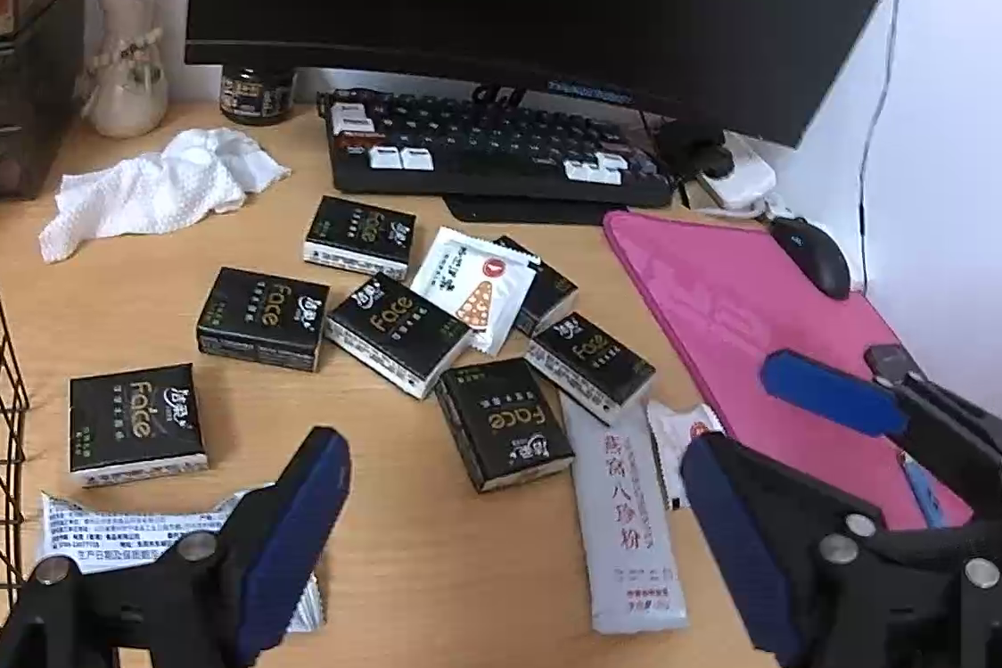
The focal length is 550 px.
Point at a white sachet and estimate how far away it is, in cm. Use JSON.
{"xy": [472, 289], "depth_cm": 31.6}
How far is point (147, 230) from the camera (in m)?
0.281
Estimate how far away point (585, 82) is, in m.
0.370
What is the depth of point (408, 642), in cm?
17.9
